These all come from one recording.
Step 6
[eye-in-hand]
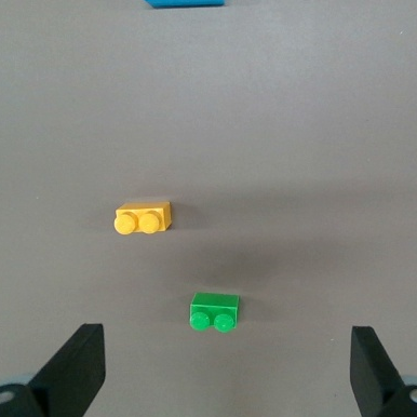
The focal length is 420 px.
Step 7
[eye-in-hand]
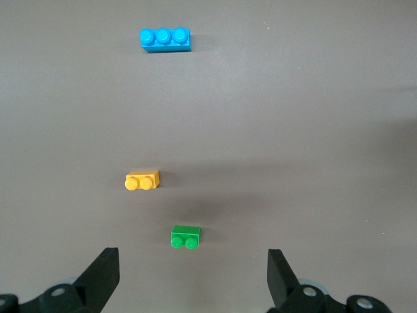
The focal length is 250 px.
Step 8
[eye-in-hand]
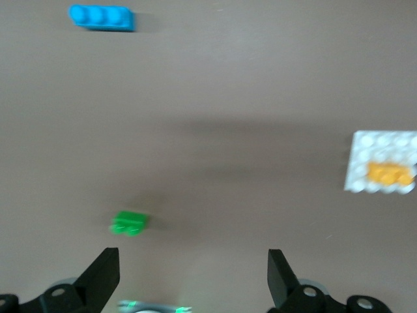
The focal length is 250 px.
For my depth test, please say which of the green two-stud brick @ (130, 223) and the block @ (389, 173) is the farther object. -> Depth comparison of the green two-stud brick @ (130, 223) and the block @ (389, 173): the farther is the green two-stud brick.
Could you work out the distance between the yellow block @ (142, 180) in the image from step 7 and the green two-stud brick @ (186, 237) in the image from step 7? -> distance from the yellow block @ (142, 180) in the image from step 7 to the green two-stud brick @ (186, 237) in the image from step 7 is roughly 16.0 cm
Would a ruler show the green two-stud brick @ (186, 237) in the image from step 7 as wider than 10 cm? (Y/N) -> N
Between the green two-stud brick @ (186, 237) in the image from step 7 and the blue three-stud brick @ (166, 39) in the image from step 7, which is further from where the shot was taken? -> Of the blue three-stud brick @ (166, 39) in the image from step 7 and the green two-stud brick @ (186, 237) in the image from step 7, the one farther from the camera is the green two-stud brick.
